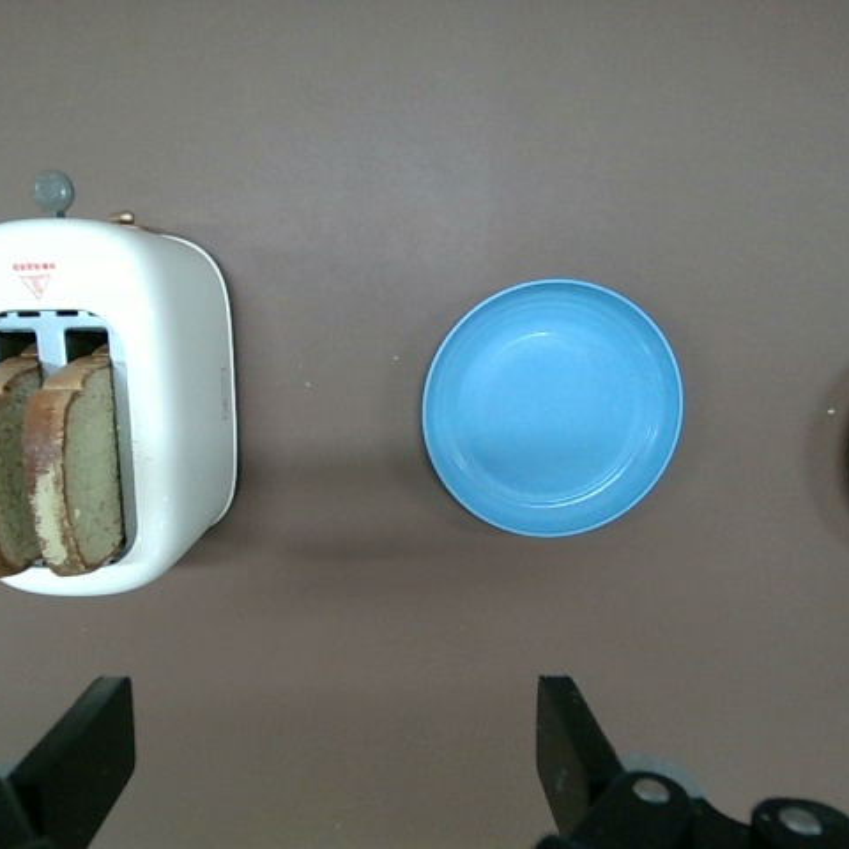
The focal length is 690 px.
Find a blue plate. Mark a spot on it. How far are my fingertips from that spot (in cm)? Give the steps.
Where the fingertips would meet: at (337, 690), depth: about 16.4 cm
Blue plate: at (554, 388), depth: about 53.6 cm
Forward = object depth - fingertip depth = 53.6 - 16.4 = 37.2 cm
Right of the fingertips: about 14.6 cm
Down from the fingertips: about -9.6 cm
Straight-line distance = sqrt(forward^2 + right^2 + down^2) = sqrt(37.2^2 + 14.6^2 + (-9.6)^2) = 41.1 cm
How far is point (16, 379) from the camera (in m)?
0.36
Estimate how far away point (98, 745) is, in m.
0.13
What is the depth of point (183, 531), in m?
0.42
